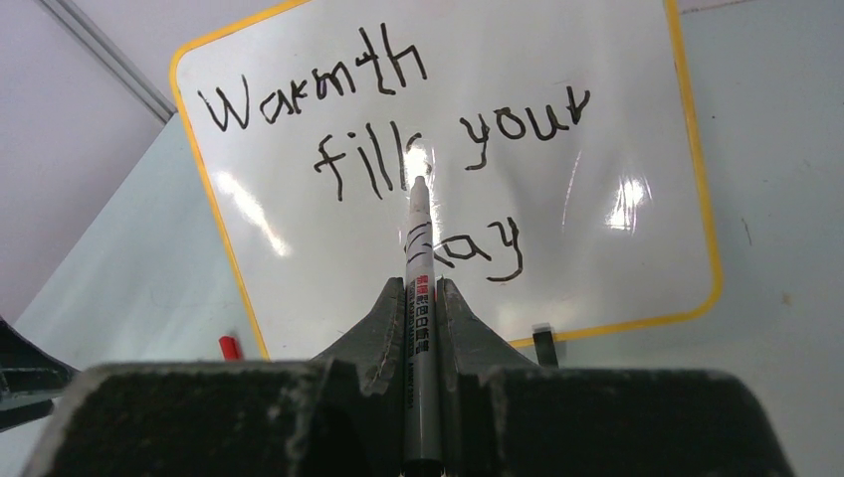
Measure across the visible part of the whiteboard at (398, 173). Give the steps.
Actual size ≈ 35.3 cm
Edges: (205, 184), (702, 157)
Size in the image = √((702 - 205)² + (184 - 157)²) = 498 px
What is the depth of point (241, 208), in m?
0.335
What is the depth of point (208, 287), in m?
0.493
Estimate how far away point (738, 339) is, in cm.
28.2
